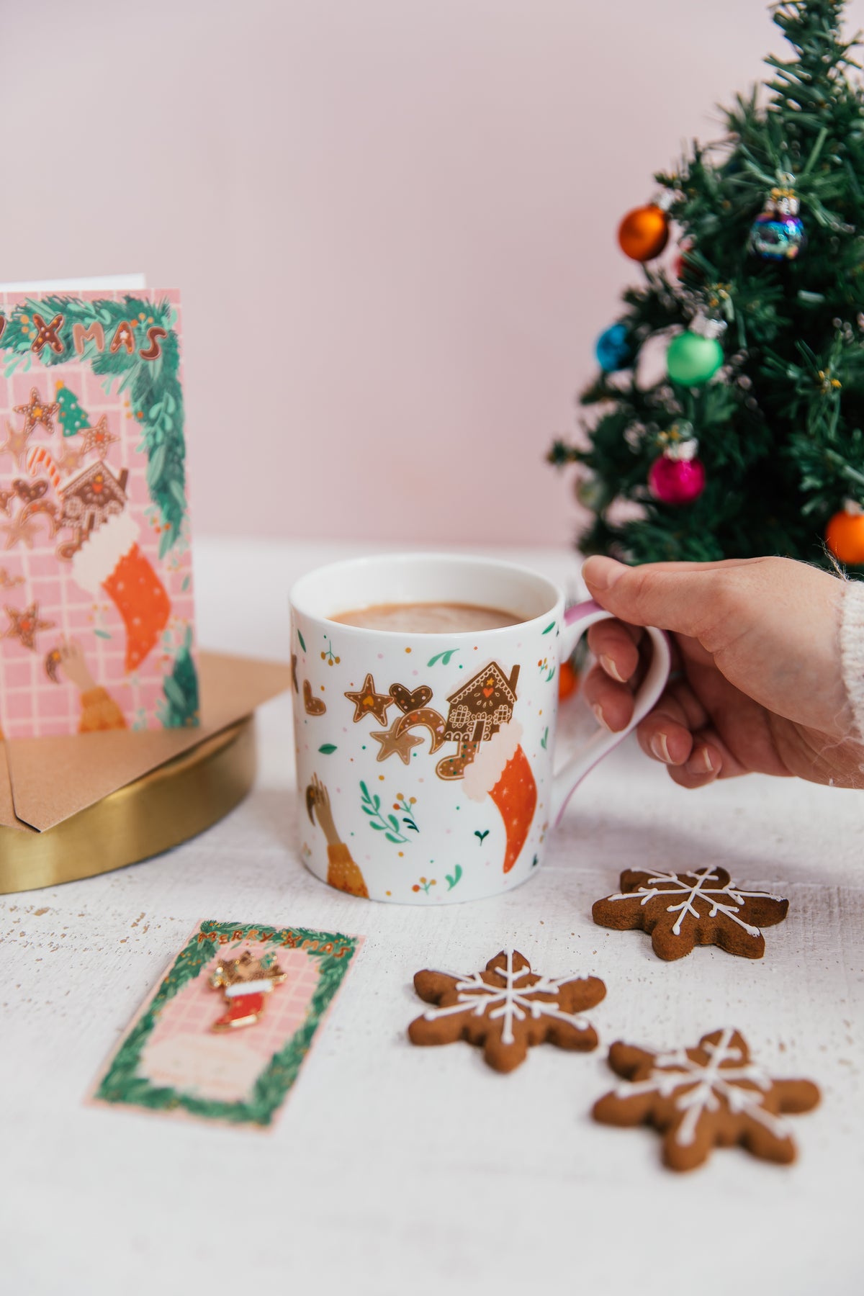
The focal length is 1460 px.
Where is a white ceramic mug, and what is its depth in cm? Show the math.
Location: (435, 729)
Edge pixels: (394, 900), (479, 560)
Size in the image = sqrt((479 - 394)^2 + (900 - 560)^2) = 350 px
True size: about 10.9 cm
Depth = focal length * true size / size in the image = 1460 * 10.9 / 350 = 45.5 cm
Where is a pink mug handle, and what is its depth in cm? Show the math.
Location: (604, 736)
Edge pixels: (557, 822), (612, 615)
Size in the image = sqrt((612 - 557)^2 + (822 - 615)^2) = 214 px
True size: about 7.2 cm
Depth = focal length * true size / size in the image = 1460 * 7.2 / 214 = 49.1 cm
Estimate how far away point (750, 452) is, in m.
0.55
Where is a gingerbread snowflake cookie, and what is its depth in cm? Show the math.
Location: (706, 1099)
Edge pixels: (600, 1099), (810, 1109)
Size in the image = sqrt((810 - 600)^2 + (1109 - 1099)^2) = 210 px
True size: about 5.4 cm
Depth = focal length * true size / size in the image = 1460 * 5.4 / 210 = 37.5 cm
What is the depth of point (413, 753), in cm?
44.2
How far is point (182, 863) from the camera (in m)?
0.49
